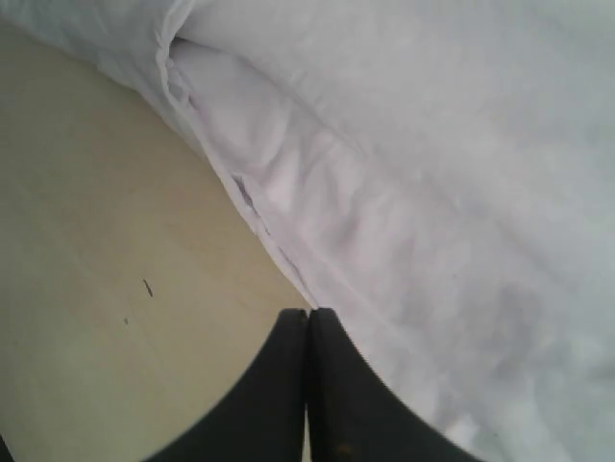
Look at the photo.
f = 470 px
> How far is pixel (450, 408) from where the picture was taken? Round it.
Relative to the camera, pixel (450, 408) sits at a depth of 21 cm.
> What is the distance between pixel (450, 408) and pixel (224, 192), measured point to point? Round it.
Straight-line distance, pixel (450, 408) to pixel (224, 192): 17 cm.
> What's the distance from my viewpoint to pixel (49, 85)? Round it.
The distance from the camera to pixel (49, 85) is 40 cm.
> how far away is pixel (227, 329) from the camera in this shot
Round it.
Pixel (227, 329) is at a depth of 29 cm.
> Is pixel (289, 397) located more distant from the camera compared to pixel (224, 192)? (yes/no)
No
